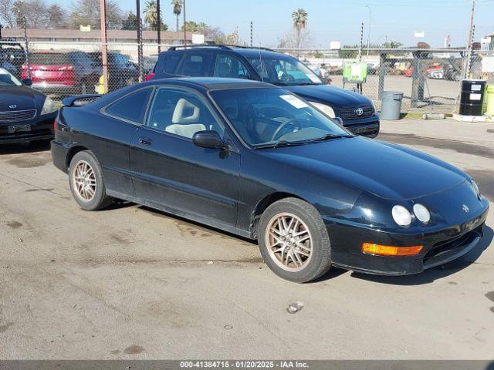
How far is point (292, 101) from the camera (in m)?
5.531
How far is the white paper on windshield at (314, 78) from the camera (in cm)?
1048.4
